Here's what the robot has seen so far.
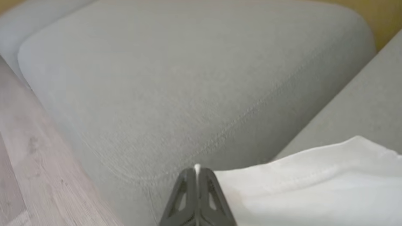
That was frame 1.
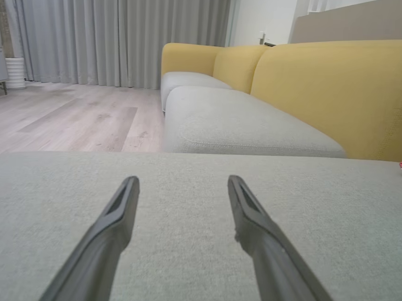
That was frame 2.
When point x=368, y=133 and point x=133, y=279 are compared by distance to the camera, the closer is point x=133, y=279.
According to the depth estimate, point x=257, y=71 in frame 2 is 1603 mm from the camera.
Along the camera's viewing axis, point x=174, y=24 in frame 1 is 626 mm out.
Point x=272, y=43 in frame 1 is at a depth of 460 mm.
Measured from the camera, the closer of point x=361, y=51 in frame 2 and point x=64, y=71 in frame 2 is point x=361, y=51 in frame 2.
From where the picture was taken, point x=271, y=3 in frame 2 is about 2094 mm away.
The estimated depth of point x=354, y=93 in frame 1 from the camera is 319 mm.
